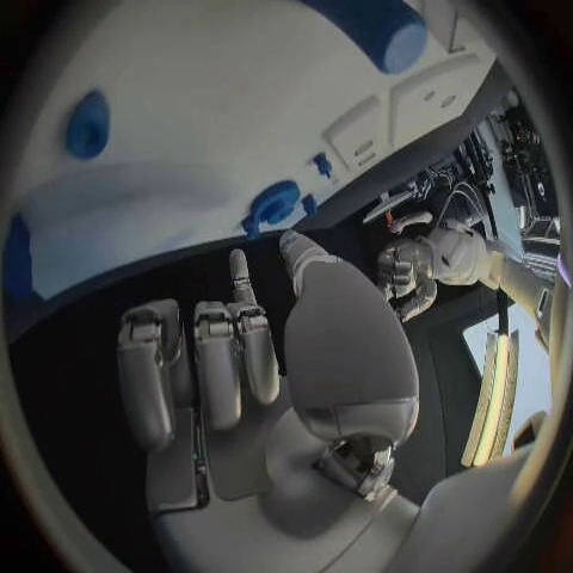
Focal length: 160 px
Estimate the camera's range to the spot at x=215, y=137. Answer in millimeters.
70
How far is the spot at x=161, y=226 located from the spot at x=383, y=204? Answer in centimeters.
160.2
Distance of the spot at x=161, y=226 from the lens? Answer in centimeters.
10.9
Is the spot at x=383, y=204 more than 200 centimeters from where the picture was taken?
Nope
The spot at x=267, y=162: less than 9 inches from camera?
Yep
